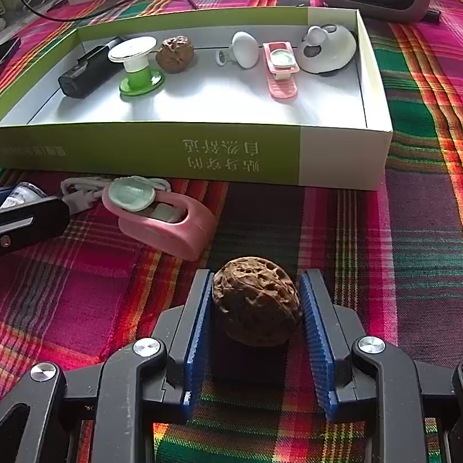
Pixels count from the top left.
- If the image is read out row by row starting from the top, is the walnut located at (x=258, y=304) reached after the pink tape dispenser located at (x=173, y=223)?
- yes
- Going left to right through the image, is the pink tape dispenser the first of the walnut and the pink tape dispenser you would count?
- yes
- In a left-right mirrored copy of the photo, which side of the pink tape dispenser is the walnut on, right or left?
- left
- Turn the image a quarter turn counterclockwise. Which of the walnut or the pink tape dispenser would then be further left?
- the pink tape dispenser
